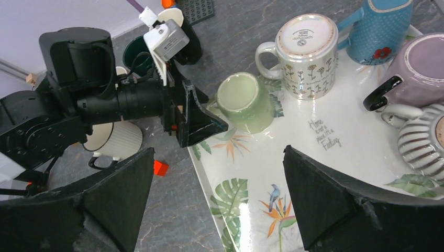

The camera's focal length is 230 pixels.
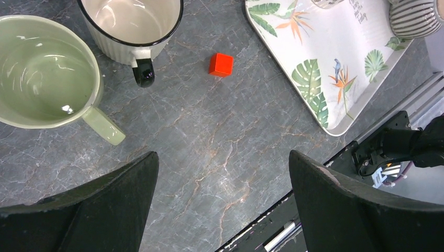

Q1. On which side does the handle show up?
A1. left

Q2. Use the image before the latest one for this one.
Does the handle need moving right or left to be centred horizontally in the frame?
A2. left

